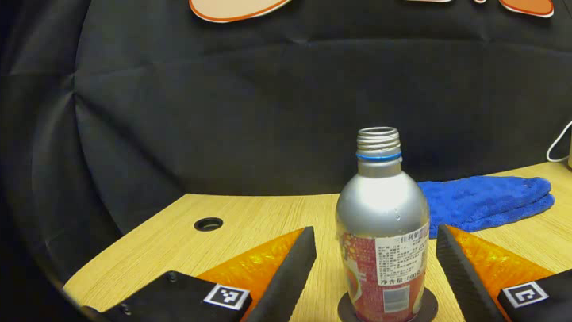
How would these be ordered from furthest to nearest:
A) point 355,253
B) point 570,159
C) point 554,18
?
point 570,159, point 554,18, point 355,253

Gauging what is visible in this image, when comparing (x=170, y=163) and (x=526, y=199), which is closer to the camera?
(x=526, y=199)

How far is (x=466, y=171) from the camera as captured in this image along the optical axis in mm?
362

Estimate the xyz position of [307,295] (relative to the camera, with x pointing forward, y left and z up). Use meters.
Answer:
(0.213, -0.008, -0.146)

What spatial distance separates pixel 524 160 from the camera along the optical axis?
333mm

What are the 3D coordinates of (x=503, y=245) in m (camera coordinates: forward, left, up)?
(0.183, -0.215, -0.117)

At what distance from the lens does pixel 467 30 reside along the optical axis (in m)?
0.253

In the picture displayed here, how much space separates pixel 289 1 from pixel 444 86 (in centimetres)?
27.5

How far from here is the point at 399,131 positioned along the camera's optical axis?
349 millimetres

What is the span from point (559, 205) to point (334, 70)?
403mm

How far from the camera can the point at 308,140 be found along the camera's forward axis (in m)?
0.389

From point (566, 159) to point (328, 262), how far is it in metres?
0.568

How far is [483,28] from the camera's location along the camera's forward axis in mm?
244

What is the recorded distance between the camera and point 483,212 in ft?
0.765

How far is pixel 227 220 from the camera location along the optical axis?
379 millimetres

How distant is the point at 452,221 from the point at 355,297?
181mm

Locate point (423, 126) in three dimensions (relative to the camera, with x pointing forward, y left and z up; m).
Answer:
(0.338, -0.205, 0.057)

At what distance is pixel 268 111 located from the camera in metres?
0.379

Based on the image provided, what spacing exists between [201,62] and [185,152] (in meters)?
0.178

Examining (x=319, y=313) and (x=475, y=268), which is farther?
(x=319, y=313)

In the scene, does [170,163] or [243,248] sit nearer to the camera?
[243,248]

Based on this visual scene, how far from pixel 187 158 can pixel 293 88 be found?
0.244m

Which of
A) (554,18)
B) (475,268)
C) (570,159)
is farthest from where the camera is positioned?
(570,159)
